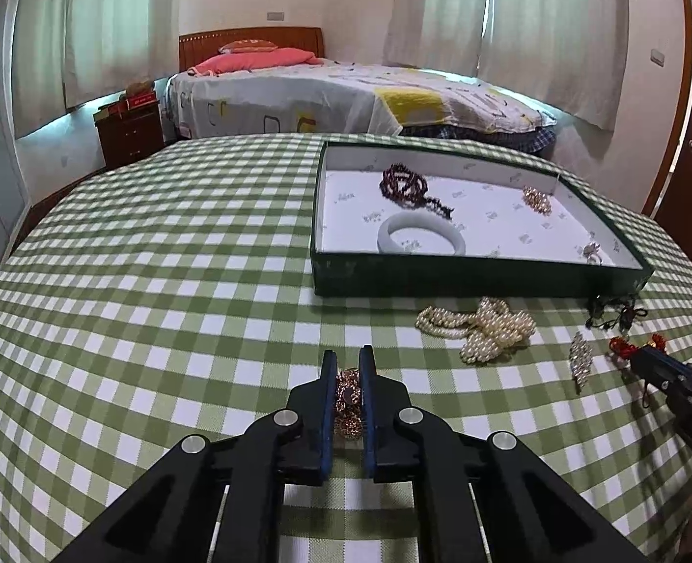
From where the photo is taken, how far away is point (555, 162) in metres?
1.39

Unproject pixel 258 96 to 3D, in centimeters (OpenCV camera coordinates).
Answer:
(-28.4, -59.7, 81.2)

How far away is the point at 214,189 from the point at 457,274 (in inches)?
10.52

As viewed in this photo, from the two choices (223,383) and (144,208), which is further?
(144,208)

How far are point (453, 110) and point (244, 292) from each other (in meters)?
0.77

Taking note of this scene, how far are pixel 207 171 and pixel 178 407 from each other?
0.31 meters

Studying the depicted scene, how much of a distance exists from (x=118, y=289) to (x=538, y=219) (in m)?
0.42

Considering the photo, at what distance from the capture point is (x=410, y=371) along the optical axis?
0.503ft

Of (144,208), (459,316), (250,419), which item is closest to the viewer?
(250,419)

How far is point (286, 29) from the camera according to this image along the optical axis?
6.446 ft

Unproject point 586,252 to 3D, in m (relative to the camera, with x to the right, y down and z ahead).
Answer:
(0.254, -0.031, 0.243)

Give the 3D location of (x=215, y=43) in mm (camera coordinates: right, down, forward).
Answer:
(-1041, -1893, 1665)

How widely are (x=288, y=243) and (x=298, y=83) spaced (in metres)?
0.67

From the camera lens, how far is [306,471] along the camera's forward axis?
6.1cm

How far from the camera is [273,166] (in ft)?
1.15

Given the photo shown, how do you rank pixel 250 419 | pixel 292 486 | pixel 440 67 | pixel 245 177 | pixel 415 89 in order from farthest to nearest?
1. pixel 440 67
2. pixel 415 89
3. pixel 245 177
4. pixel 250 419
5. pixel 292 486

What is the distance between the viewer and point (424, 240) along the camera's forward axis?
0.784 ft

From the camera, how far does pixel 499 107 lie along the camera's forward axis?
100.5 centimetres

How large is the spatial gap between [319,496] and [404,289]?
0.13 m

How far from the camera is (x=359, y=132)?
59.0 centimetres

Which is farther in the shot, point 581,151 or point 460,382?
point 581,151

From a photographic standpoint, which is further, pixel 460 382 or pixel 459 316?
pixel 459 316

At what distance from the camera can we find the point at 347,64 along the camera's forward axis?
6.794ft
